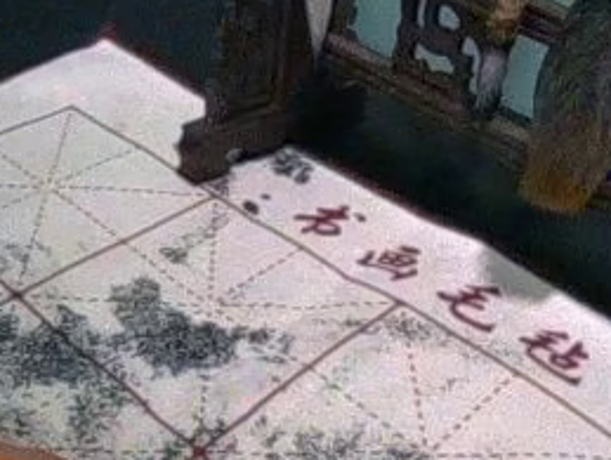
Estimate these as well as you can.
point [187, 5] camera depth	21.2 inches
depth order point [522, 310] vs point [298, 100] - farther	point [298, 100]
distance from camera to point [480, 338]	12.8 inches
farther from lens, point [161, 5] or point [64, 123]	point [161, 5]
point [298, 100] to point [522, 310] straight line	5.4 inches
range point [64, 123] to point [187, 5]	5.5 inches
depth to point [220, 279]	13.7 inches
